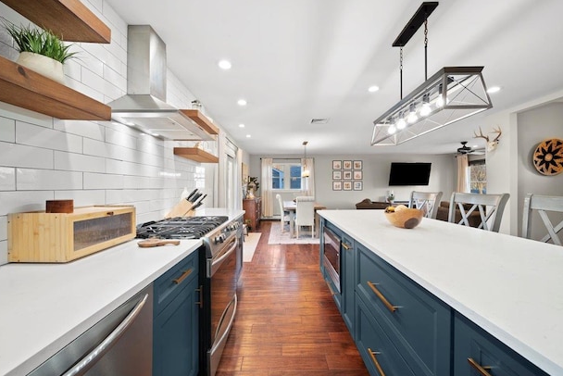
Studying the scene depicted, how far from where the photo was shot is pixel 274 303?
88.2 inches

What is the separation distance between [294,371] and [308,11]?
7.71 ft

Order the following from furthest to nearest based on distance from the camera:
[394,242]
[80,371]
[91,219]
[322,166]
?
1. [322,166]
2. [394,242]
3. [91,219]
4. [80,371]

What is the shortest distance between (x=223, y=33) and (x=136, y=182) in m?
1.31

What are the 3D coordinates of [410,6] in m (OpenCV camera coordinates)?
(0.85, -1.19, 1.49)

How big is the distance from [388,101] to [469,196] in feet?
5.97

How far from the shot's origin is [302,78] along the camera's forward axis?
2490mm

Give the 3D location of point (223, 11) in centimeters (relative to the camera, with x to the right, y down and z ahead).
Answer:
(-39, -119, 154)

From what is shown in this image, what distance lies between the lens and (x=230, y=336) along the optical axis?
1.76 metres

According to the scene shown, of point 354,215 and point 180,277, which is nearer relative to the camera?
point 180,277

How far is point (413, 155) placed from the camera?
328 inches

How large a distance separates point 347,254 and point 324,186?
6.88 meters

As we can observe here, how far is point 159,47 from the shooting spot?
5.87ft

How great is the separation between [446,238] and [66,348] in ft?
5.21

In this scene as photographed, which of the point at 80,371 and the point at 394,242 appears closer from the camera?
the point at 80,371

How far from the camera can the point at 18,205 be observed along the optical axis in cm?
91

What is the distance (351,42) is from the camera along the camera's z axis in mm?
1862

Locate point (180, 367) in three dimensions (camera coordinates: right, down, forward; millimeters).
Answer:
(-456, 807, 1027)

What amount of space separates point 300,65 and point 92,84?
1.67m

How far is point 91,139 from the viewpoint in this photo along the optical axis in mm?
1275

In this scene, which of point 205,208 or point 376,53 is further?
point 205,208

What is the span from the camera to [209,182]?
3.48 m

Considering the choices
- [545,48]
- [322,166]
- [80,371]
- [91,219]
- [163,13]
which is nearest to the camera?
[80,371]
